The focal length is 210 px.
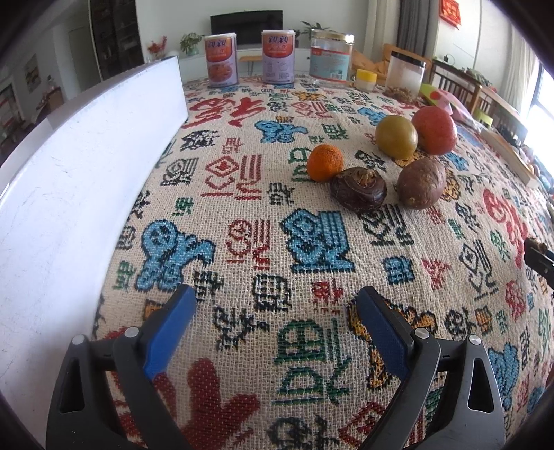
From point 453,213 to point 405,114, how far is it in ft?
0.838

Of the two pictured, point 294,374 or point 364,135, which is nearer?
point 294,374

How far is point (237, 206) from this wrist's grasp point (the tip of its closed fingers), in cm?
6.4

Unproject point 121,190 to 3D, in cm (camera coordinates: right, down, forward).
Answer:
(-12.4, -3.1, 13.9)

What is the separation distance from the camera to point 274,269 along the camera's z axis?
12.5 centimetres

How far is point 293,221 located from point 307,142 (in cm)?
11.0

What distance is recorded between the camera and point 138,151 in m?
0.158

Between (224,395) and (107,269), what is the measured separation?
0.388 feet

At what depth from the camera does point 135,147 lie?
0.497 feet

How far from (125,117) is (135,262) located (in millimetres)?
119

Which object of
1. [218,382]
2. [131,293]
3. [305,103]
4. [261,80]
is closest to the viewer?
[218,382]

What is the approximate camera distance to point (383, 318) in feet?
0.257

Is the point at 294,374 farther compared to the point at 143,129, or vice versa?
the point at 143,129

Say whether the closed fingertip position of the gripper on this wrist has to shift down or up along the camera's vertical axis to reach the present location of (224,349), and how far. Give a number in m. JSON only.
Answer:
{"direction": "down", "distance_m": 0.028}

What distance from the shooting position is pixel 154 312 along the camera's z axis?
0.079 meters

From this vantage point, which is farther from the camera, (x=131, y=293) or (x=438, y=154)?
(x=438, y=154)

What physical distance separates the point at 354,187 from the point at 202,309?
125mm

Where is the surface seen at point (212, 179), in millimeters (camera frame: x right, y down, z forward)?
(-53, -43, 175)

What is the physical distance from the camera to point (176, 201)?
0.160 metres

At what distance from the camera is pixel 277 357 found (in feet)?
0.310

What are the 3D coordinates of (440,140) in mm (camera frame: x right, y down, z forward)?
(199, -106, 182)

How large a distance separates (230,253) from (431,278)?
0.139m

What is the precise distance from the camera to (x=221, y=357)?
0.094 meters

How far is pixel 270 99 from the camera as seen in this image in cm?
29.6

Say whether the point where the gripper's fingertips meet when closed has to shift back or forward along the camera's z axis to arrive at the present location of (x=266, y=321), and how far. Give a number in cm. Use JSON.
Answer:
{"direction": "back", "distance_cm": 2.4}

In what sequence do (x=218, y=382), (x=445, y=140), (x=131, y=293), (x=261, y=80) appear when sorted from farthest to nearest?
(x=261, y=80)
(x=445, y=140)
(x=131, y=293)
(x=218, y=382)

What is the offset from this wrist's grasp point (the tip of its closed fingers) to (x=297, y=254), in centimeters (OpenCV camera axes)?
(1.5, -1.9, 0.1)
